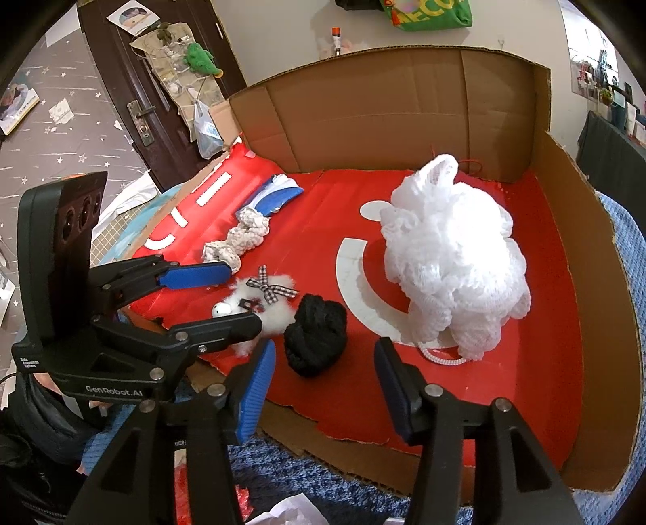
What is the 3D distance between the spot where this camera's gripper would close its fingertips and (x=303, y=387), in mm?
27

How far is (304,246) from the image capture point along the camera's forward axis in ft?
0.681

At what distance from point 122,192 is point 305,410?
116.1 centimetres

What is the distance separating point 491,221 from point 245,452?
174mm

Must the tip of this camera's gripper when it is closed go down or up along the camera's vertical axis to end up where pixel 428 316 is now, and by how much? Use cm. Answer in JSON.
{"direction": "up", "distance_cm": 2.0}

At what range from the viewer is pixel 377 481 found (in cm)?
6.2

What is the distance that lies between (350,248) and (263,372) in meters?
0.123

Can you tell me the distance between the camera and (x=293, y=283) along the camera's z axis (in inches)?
6.84

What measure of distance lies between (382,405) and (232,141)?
332mm

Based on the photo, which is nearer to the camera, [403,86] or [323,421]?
[323,421]

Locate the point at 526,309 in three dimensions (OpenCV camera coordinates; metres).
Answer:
(0.091, 0.013, 0.083)

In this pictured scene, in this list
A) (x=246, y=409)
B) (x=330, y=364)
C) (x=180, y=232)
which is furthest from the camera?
(x=180, y=232)

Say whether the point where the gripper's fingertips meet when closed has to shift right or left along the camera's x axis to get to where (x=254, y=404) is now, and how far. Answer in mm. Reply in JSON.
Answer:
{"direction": "left", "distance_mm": 25}

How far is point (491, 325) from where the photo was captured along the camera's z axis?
90mm

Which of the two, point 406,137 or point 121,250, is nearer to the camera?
point 406,137

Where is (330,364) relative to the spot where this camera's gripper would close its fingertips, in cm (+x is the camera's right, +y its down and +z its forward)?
(0.3, 0.7, -0.6)

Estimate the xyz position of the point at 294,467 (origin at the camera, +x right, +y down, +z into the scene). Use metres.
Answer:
(-0.016, 0.102, 0.106)

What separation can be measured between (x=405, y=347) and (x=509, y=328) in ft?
0.220

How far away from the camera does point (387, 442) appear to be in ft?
0.321

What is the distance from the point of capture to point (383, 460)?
7.8 centimetres

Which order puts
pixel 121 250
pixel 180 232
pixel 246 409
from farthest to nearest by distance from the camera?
pixel 121 250, pixel 180 232, pixel 246 409

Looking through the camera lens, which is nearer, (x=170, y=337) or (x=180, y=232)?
(x=170, y=337)

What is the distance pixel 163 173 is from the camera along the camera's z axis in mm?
947

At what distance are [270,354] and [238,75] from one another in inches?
66.15

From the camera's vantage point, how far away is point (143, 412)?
5.2 centimetres

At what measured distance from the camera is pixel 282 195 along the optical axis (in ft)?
0.845

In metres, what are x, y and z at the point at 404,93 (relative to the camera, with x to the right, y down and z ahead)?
(0.076, -0.176, 0.175)
